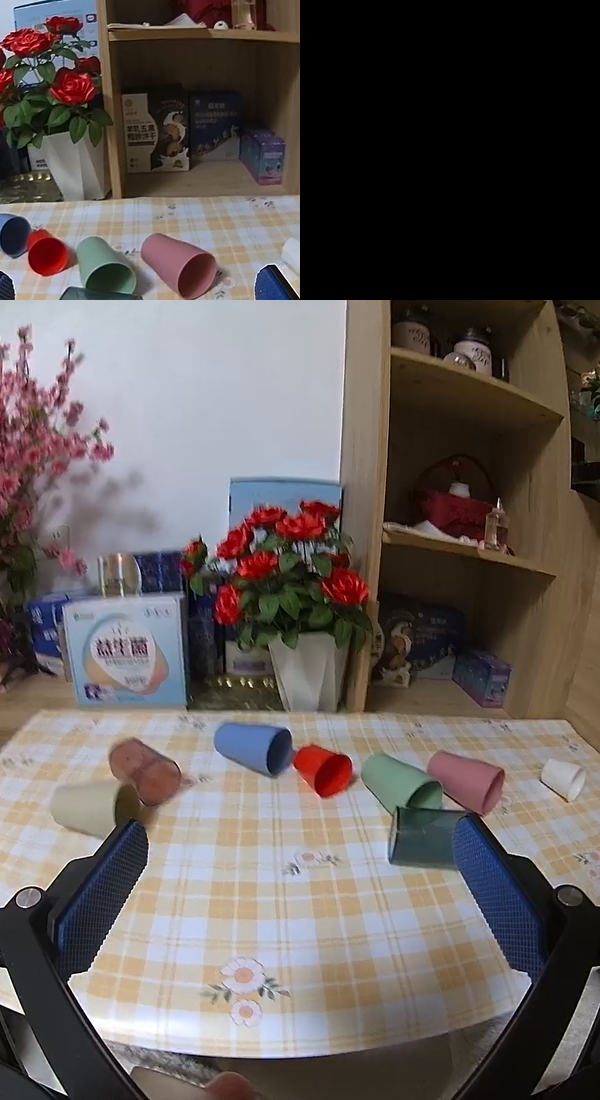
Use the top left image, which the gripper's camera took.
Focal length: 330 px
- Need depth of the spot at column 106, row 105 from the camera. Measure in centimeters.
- About 64.8 cm
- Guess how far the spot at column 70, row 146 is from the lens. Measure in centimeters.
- About 67.9 cm
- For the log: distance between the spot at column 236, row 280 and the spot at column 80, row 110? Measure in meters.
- About 0.424 m
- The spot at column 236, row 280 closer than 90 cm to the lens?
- Yes
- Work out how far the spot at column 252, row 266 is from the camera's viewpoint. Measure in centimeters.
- About 48.9 cm
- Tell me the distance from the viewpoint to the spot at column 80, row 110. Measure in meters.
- About 0.647 m
